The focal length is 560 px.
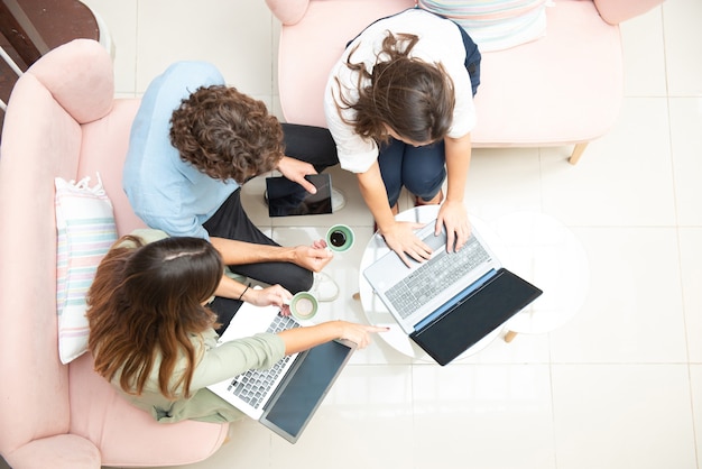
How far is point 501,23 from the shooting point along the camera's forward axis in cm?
184

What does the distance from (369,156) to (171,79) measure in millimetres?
589

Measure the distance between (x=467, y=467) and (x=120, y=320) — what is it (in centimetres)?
144

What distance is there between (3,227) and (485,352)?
5.40ft

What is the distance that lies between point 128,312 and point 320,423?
3.68ft

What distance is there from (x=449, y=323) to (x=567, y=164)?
40.2 inches

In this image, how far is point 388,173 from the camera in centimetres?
194

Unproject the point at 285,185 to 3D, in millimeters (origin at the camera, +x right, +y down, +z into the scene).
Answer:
(-230, -171, 1974)

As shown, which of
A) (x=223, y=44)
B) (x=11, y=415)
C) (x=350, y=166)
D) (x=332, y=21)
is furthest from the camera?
(x=223, y=44)

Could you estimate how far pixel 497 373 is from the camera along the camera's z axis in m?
2.16

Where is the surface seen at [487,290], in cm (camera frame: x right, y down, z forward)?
(41, 17, 170)

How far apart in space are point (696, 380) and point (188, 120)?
6.78ft

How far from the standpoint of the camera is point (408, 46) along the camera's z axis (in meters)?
1.43

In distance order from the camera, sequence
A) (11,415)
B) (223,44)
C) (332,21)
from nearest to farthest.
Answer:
1. (11,415)
2. (332,21)
3. (223,44)

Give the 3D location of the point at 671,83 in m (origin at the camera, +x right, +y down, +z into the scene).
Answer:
(1.33, -0.63, 2.34)

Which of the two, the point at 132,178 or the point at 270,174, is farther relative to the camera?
the point at 270,174

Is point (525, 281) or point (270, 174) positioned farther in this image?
point (270, 174)

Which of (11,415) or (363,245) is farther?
(363,245)

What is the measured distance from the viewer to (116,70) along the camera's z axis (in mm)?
2363

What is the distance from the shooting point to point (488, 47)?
6.19ft

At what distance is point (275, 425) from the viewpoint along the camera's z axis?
1.63m

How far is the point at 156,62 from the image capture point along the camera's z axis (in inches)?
93.1

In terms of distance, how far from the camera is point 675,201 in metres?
2.28
